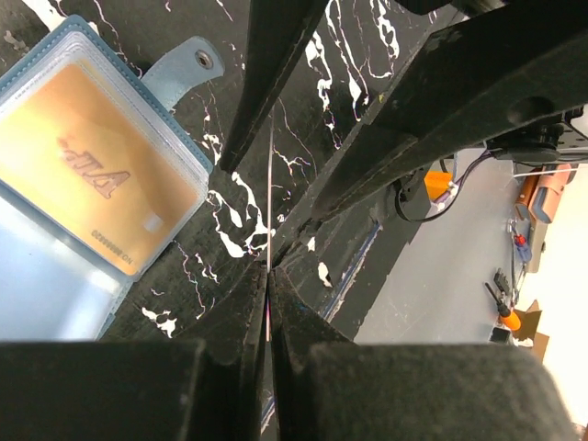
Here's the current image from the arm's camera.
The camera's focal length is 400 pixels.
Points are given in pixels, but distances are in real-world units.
pixel (573, 271) to pixel (548, 152) straight line: 2.33 m
pixel (548, 152) depth value: 0.35 m
pixel (575, 372) distance from viewpoint: 1.99 m
pixel (567, 218) depth estimate: 2.41 m
camera range to pixel (555, 294): 2.20 m
pixel (573, 271) depth (from camera): 2.24 m
pixel (412, 186) camera depth: 0.42 m
